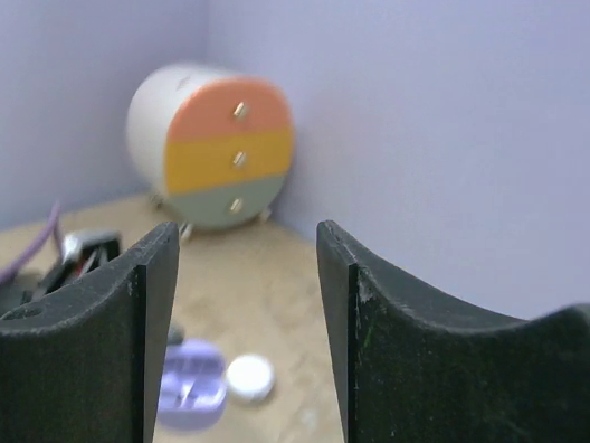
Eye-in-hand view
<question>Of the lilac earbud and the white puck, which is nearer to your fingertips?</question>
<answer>The lilac earbud</answer>
